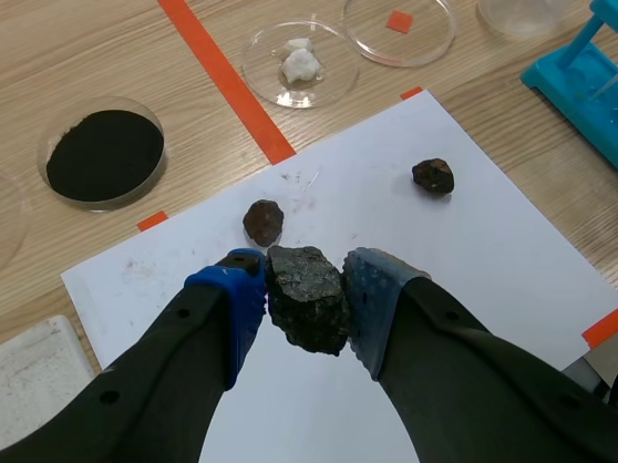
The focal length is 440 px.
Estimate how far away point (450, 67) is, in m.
0.338
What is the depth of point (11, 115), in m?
0.319
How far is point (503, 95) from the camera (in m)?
0.328
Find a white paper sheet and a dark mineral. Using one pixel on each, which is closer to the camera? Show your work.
White paper sheet: at (309, 442), depth ≈ 23.8 cm
Dark mineral: at (309, 309), depth ≈ 12.2 cm
Comparison: 12.2 < 23.8
Closer to the camera: dark mineral
